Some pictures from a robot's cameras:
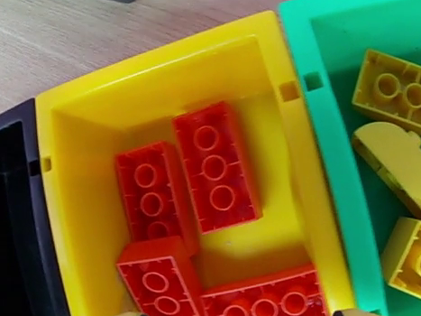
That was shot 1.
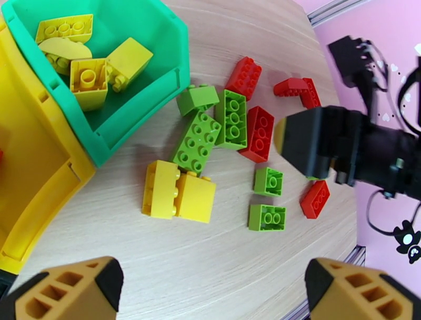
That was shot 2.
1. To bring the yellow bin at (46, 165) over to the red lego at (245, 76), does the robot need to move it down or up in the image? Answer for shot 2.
up
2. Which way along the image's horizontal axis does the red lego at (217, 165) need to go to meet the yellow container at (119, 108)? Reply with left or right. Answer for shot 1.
left
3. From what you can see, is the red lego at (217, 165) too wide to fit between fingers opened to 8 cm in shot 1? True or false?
false
